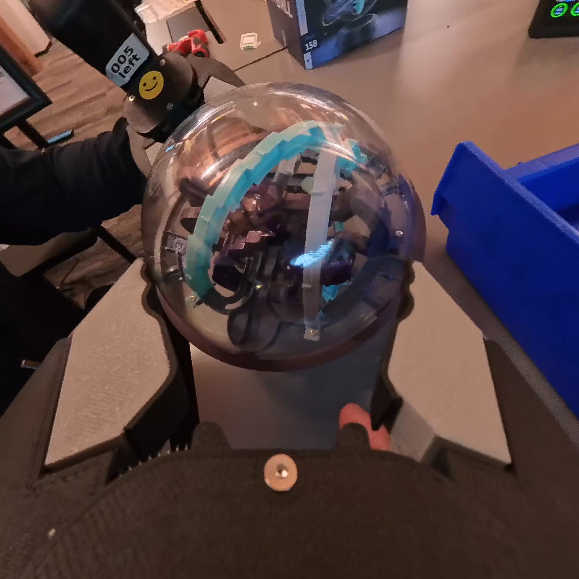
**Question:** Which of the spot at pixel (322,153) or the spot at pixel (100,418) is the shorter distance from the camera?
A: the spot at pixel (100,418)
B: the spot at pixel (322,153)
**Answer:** A: the spot at pixel (100,418)

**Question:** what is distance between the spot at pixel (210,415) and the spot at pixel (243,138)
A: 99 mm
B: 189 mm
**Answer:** B: 189 mm

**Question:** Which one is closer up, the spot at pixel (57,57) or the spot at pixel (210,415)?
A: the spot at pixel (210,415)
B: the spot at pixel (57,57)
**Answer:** A: the spot at pixel (210,415)

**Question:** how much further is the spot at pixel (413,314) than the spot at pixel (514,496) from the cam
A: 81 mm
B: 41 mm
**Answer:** B: 41 mm

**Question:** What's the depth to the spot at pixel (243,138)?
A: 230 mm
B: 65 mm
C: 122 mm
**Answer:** C: 122 mm

